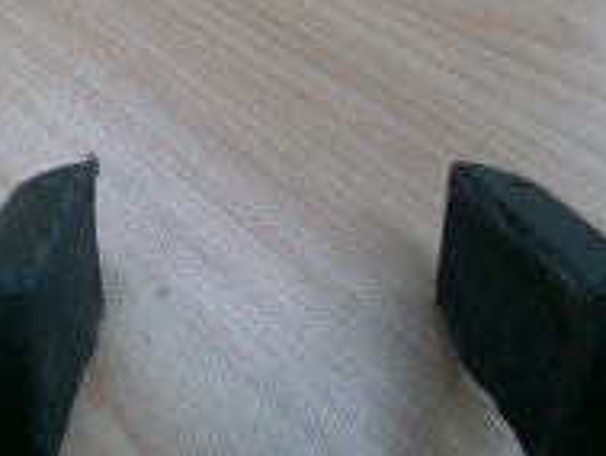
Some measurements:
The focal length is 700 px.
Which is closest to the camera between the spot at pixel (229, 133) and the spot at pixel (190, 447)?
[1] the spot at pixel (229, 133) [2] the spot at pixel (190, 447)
[2] the spot at pixel (190, 447)

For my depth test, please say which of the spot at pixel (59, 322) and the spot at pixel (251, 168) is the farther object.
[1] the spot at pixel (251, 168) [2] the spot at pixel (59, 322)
[1] the spot at pixel (251, 168)

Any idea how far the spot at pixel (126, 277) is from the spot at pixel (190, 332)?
1.4 centimetres

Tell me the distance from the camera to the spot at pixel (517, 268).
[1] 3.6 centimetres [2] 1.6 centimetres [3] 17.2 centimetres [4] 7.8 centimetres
[4] 7.8 centimetres

